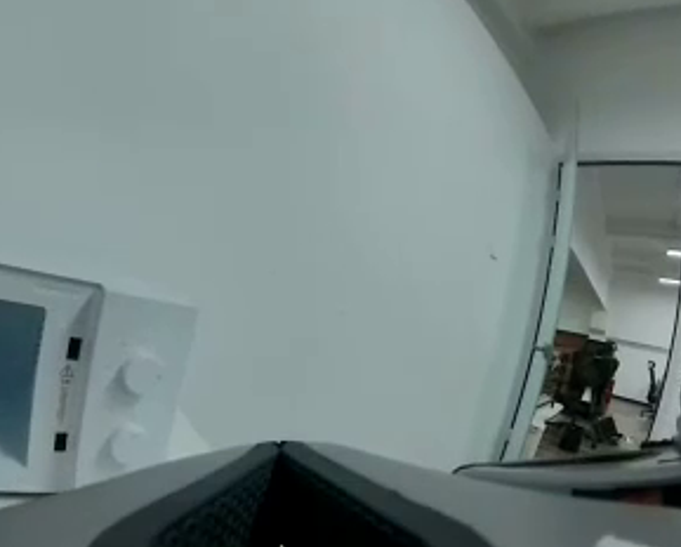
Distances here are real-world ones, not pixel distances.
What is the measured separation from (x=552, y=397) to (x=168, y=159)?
4591 mm

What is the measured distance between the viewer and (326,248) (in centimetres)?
96.1

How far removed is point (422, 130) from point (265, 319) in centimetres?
87.7

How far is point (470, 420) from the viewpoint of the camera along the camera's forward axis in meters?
1.883

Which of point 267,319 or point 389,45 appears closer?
point 267,319

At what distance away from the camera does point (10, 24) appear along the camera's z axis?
385 millimetres

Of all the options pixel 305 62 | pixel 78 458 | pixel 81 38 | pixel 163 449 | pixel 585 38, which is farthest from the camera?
pixel 585 38

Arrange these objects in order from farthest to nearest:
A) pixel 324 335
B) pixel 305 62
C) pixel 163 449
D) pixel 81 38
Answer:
pixel 324 335 → pixel 305 62 → pixel 81 38 → pixel 163 449

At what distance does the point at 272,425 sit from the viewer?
2.961 feet

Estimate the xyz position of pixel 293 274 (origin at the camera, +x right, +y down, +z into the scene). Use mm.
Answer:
(-118, 3, 891)

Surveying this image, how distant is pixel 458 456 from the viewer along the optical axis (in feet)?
6.121

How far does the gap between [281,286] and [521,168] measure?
1.799 metres

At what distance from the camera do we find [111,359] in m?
0.271

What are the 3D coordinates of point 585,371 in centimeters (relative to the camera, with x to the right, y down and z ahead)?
(286.3, 110.9, 374.3)

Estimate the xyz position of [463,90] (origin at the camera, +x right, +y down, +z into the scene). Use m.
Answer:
(0.544, -0.782, 1.434)

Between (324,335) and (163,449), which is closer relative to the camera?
(163,449)

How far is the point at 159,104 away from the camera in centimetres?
60.6

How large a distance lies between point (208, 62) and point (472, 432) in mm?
2150

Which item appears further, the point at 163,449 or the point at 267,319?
the point at 267,319

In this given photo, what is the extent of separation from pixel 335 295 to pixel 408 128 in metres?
0.632

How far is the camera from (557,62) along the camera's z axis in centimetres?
263.6

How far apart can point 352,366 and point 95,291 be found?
2.985 feet

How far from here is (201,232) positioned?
2.311 feet
